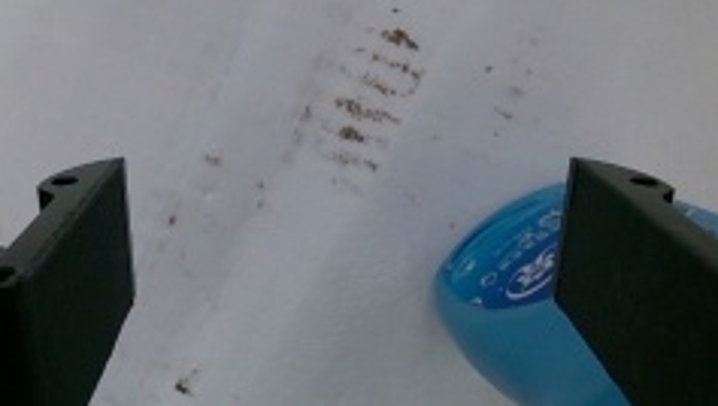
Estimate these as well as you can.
Q: Compute the norm of the vector from the surface at (x=440, y=386) to the surface at (x=143, y=243).
A: 14.6 centimeters
Q: If you stretched a string from the surface at (x=586, y=128) straight to the surface at (x=19, y=95), how long would it be?
A: About 24.6 centimeters.
Q: How distant is the surface at (x=537, y=268) from the surface at (x=249, y=322)?
A: Roughly 12.8 centimeters.
Q: So which is further, the surface at (x=537, y=268) or the surface at (x=249, y=322)?
A: The farther one is the surface at (x=249, y=322).
Q: Is the camera more than 20 centimeters away from the surface at (x=19, y=95)? Answer yes or no.
A: Yes.
